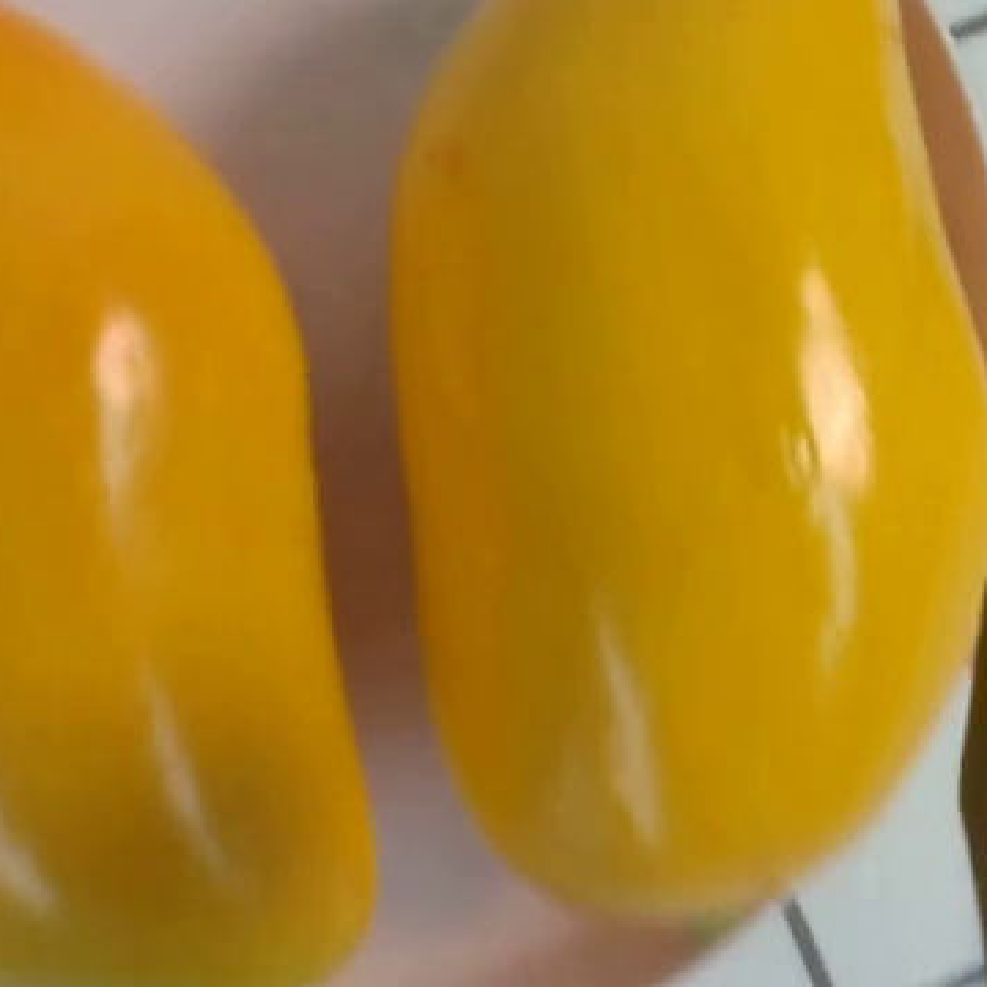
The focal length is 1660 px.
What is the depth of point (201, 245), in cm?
16.9
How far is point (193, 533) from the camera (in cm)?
16.4
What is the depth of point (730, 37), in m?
0.168
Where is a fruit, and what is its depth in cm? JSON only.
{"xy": [700, 409], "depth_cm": 16.0}
